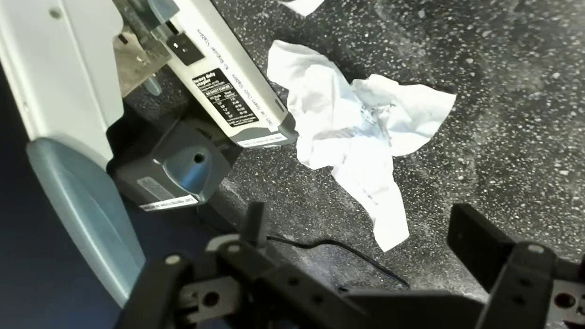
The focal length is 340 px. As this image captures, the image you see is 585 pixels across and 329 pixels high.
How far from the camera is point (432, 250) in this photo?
0.434 m

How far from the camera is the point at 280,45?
278mm

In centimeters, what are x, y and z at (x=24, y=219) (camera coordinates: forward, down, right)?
(38.9, 6.2, -30.4)

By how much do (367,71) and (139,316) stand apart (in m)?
0.242

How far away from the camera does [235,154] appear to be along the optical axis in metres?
0.408

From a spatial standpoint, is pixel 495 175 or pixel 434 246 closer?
pixel 495 175

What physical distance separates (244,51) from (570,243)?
0.354 m

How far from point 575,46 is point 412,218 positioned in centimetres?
23.8

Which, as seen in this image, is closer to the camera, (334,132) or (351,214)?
(334,132)

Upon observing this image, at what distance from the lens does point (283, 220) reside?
1.788ft

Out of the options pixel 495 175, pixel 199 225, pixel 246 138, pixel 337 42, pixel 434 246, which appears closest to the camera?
pixel 337 42

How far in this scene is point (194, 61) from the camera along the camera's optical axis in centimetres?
31.5

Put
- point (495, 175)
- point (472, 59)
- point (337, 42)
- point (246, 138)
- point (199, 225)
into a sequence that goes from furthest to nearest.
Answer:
point (199, 225) > point (246, 138) > point (495, 175) > point (337, 42) > point (472, 59)

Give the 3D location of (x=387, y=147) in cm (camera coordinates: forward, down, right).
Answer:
(24.8, -1.2, 6.8)

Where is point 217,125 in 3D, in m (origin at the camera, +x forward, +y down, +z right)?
(0.389, -0.044, -0.085)

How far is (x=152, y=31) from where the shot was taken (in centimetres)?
30.2

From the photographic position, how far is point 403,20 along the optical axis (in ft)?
0.761

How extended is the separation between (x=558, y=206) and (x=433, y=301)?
0.286 metres

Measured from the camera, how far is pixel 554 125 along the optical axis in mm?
243

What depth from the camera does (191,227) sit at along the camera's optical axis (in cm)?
59.7

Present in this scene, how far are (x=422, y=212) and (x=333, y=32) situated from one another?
228 millimetres

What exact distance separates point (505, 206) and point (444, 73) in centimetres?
15.7

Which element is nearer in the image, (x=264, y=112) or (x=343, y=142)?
(x=343, y=142)
